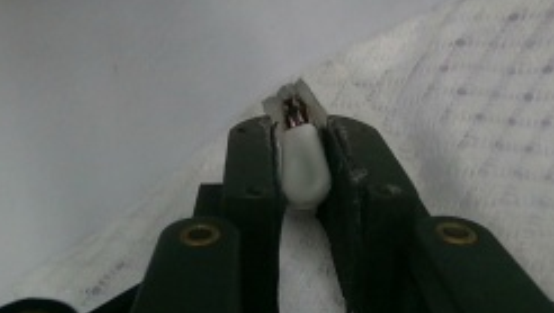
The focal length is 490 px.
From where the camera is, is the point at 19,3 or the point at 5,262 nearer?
the point at 5,262

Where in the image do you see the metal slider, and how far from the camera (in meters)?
(296, 109), 0.103 meters

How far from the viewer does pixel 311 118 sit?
0.10m

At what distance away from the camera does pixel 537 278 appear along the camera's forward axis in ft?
0.31

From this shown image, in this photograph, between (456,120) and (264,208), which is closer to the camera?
(264,208)

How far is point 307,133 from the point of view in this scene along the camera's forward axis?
9.4 cm

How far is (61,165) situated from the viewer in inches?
5.18

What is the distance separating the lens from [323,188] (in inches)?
3.50

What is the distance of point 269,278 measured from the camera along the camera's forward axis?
0.07 metres

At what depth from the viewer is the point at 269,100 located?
121 mm

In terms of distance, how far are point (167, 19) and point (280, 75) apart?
1.60 inches

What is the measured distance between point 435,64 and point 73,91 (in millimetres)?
99

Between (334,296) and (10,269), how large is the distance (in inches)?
3.27

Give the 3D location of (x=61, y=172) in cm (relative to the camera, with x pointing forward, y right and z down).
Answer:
(13.1, -5.8, 0.4)

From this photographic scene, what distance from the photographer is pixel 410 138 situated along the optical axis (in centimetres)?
11.0

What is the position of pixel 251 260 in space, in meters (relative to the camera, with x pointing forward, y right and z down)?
(0.074, -0.004, 0.015)

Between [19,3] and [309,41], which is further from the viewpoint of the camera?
[19,3]
